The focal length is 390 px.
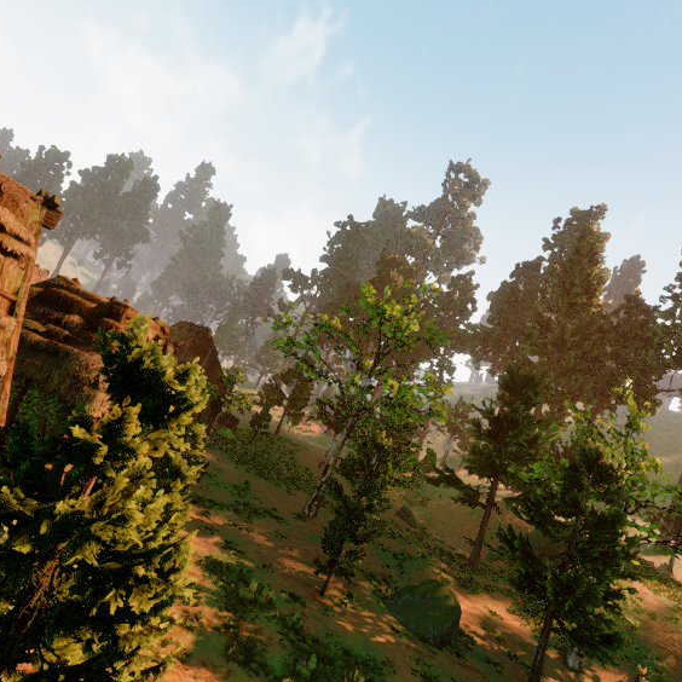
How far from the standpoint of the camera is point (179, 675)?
8.14 meters

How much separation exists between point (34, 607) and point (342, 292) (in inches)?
2463

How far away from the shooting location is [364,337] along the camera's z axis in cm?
5813

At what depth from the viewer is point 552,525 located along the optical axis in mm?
13041

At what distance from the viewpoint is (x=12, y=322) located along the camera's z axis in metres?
8.25

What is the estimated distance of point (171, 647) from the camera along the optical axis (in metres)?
8.77

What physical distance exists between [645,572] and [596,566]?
19424 mm

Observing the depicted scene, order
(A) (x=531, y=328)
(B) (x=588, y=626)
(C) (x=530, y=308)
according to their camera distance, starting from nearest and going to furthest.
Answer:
1. (B) (x=588, y=626)
2. (A) (x=531, y=328)
3. (C) (x=530, y=308)

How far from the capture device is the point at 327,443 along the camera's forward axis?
53044 mm

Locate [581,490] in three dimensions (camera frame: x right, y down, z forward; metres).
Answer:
(8.52, 5.29, 13.32)

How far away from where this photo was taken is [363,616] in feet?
44.8

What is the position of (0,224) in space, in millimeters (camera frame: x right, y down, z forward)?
(-7673, -2630, 9072)

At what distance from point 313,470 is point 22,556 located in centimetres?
3066

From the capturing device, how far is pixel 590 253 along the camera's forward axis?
149 feet

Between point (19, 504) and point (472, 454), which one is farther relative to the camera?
point (472, 454)

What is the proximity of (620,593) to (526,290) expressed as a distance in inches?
1818

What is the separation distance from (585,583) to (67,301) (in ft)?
63.2

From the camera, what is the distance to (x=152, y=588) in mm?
4006

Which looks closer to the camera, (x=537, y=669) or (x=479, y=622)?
(x=537, y=669)

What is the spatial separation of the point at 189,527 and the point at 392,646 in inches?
330

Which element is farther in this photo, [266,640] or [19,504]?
[266,640]

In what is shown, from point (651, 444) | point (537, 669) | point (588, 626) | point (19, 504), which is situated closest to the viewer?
point (19, 504)

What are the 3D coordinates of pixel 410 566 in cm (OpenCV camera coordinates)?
(351, 1127, 1905)
